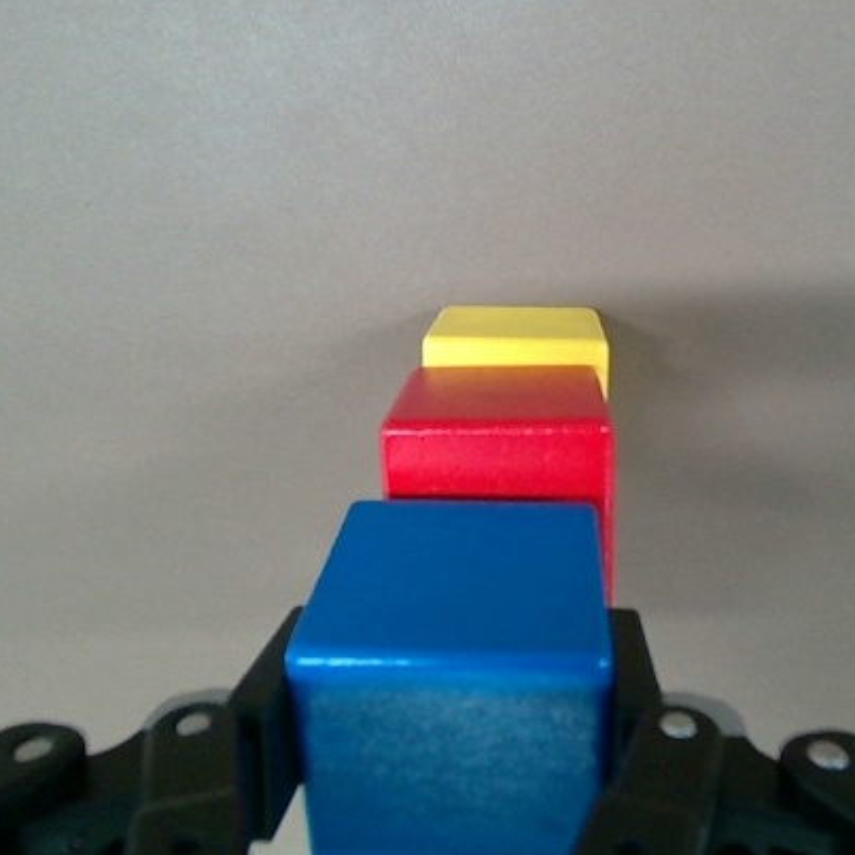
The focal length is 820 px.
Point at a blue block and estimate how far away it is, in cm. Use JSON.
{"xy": [448, 654], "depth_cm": 12.1}
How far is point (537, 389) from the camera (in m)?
0.195
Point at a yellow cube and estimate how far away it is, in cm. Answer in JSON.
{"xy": [467, 336], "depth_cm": 22.0}
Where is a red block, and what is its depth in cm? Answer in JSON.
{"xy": [467, 431], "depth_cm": 17.1}
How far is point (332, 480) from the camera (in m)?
0.280
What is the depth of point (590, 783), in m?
0.123
